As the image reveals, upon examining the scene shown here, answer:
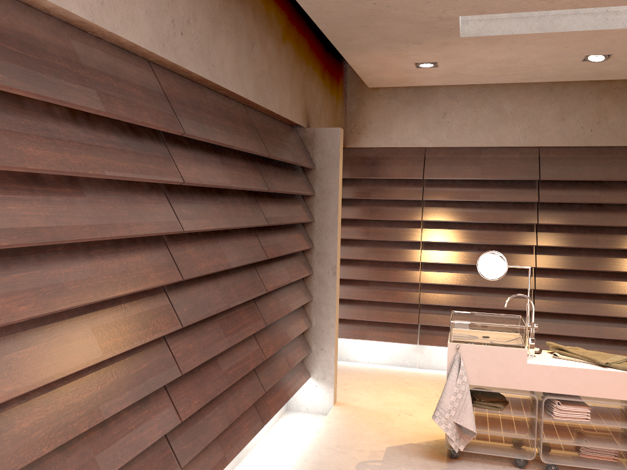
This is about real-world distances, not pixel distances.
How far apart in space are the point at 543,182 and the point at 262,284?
118 inches

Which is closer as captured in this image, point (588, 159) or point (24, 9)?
point (24, 9)

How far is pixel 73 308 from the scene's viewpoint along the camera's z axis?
165cm

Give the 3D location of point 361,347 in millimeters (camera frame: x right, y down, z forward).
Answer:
(465, 1088, 5579)

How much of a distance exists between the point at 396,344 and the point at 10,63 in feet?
15.1

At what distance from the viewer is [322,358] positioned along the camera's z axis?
164 inches

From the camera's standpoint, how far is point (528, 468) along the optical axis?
10.6 ft

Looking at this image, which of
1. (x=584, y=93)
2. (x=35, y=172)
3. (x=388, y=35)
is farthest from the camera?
(x=584, y=93)

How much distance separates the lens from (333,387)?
4.16 metres

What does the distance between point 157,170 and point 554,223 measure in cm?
386

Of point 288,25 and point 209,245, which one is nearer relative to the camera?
point 209,245

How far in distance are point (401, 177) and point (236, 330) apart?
9.29ft

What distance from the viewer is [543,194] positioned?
4.95m

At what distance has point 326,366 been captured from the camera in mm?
4161

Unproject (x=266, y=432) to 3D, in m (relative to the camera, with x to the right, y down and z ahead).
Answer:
(-0.31, 1.31, 3.83)

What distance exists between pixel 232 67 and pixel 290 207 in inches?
44.6

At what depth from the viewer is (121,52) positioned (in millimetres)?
2059

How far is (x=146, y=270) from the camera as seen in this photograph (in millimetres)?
2047

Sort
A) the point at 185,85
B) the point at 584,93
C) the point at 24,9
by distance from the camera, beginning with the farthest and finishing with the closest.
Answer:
the point at 584,93
the point at 185,85
the point at 24,9

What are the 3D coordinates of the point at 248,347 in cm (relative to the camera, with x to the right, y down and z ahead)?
(-35, 61, 310)

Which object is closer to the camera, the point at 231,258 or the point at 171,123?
the point at 171,123

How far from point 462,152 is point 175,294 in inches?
142

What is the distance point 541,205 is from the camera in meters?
5.01
